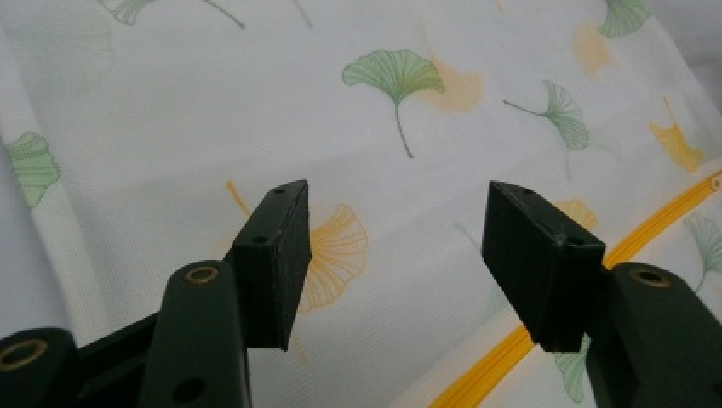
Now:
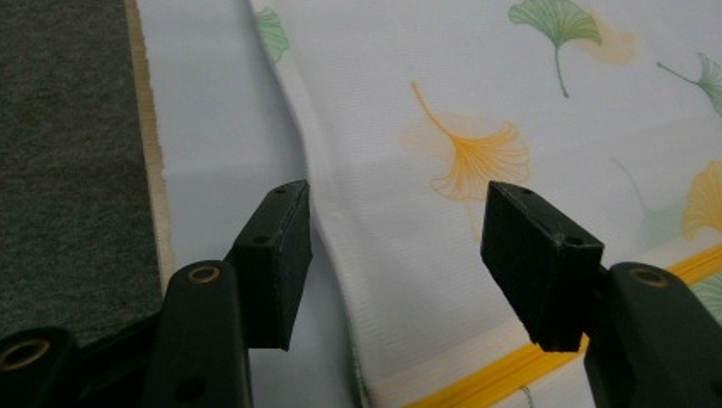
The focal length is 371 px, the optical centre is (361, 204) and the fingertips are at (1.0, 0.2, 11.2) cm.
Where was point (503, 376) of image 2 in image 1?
out of view
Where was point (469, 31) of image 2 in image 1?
[296, 104]
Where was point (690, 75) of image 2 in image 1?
[537, 107]
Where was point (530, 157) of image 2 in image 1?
[368, 240]
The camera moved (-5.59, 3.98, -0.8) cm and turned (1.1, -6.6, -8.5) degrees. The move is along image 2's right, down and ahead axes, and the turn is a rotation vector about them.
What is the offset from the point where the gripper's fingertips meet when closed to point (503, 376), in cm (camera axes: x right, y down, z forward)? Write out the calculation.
Match in image 1: out of view, so can't triangulate
Estimated depth: about 12.2 cm
Right of the camera = (x - centre x) * depth / focal length = (503 - 361) * 12.2 / 371 = 4.7 cm
Down from the camera = (y - centre y) * depth / focal length = (376 - 204) * 12.2 / 371 = 5.7 cm
Offset = (right, down, depth) - fingertips = (4.7, 5.7, 12.2) - (1.0, 0.2, 11.2) = (3.7, 5.5, 1.0) cm
Is that point where the fingertips would close? no
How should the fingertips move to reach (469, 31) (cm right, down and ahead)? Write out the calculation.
Match in image 1: (296, 104)
Lens distortion: small
Corrected for the turn = (296, 104) rotated by (-1.1, 6.6, 8.5) degrees = (354, 107)
Parallax in x = 354 - 469 = -115 px
Pixels from centre = 354 - 361 = -7 px
Depth = (focal length * move right - pixels from centre * move ahead) / parallax = (371 * (-5.59) - (-7) * (-0.8)) / (-115) = (-2073.89 - 5.6) / (-115) = -2079.49 / (-115) = 18.1 cm
Right of the camera = (x - centre x) * depth / focal length = (469 - 361) * 18.1 / 371 = 5.3 cm
Down from the camera = (y - centre y) * depth / focal length = (31 - 204) * 18.1 / 371 = -8.4 cm
Offset = (right, down, depth) - fingertips = (5.3, -8.4, 18.1) - (1.0, 0.2, 11.2) = (4.3, -8.6, 6.9) cm
Is that point where the fingertips would close? no
